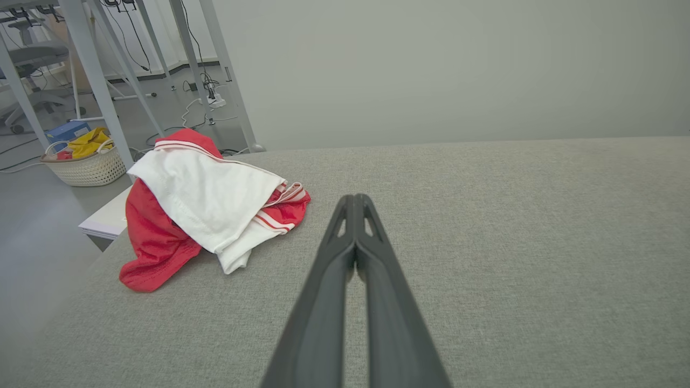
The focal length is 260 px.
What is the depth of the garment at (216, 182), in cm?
30.7
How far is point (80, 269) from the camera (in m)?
0.76
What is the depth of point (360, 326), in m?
0.21
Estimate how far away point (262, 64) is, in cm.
60.8
